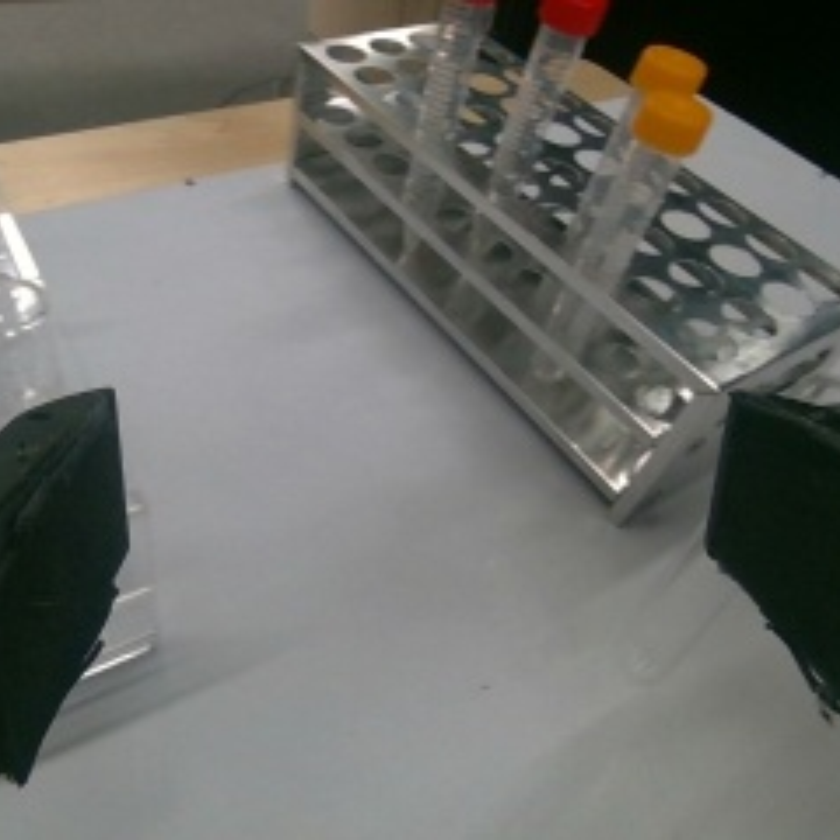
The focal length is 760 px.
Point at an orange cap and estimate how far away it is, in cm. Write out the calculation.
Position in the image: (670, 124)
Edges: (640, 106), (703, 137)
Apparent size = sqrt((703 - 640)^2 + (137 - 106)^2) = 70 px
Real size: about 2.0 cm
Distance = focal length * real size / apparent size = 760 * 2.0 / 70 = 21.7 cm
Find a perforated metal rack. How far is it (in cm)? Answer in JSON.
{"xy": [733, 313], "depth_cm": 25.1}
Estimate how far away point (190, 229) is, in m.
0.36
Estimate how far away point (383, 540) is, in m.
0.26
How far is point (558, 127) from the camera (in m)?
0.32
